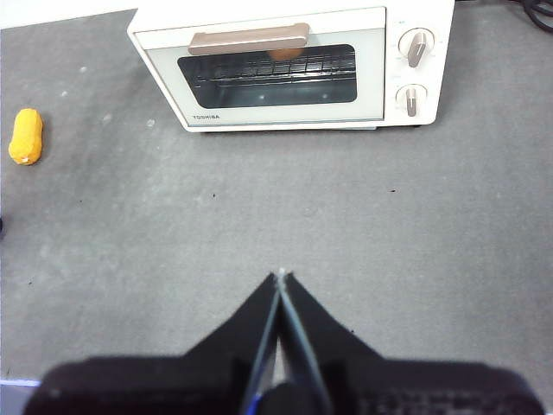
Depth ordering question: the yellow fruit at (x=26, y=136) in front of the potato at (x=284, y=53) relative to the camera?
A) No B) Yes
A
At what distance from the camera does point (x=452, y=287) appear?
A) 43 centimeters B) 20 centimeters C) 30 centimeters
A
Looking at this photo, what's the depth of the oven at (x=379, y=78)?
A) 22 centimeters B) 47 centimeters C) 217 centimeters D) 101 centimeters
B
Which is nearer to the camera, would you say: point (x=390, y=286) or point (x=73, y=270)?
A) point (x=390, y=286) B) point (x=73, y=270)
A
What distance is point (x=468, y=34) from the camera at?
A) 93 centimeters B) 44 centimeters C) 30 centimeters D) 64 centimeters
D
